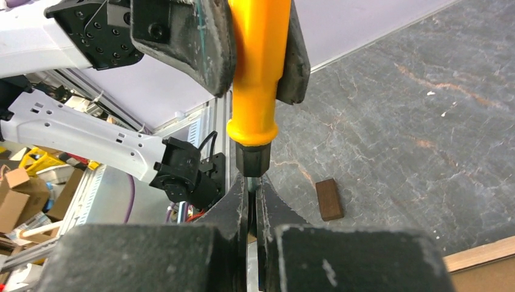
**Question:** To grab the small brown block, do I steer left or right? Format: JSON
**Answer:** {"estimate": "right"}

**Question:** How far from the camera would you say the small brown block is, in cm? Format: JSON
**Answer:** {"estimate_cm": 37.7}

